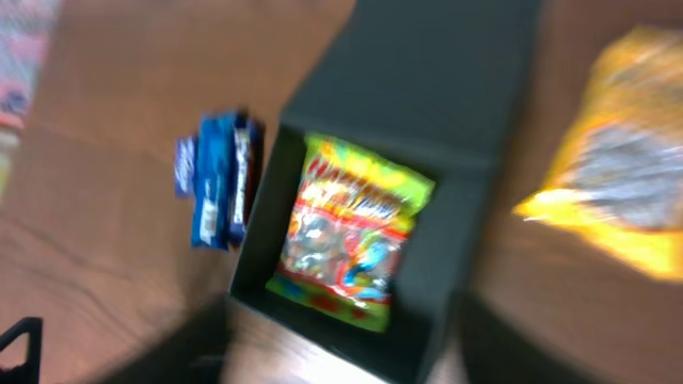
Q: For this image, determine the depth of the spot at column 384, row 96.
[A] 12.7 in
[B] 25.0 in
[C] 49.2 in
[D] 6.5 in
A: A
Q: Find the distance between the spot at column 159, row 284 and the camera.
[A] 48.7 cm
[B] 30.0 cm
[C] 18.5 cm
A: A
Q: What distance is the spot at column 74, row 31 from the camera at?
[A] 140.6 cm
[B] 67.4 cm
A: B
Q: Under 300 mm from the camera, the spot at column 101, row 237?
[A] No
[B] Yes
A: A
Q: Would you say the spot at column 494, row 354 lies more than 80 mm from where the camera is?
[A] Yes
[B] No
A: B
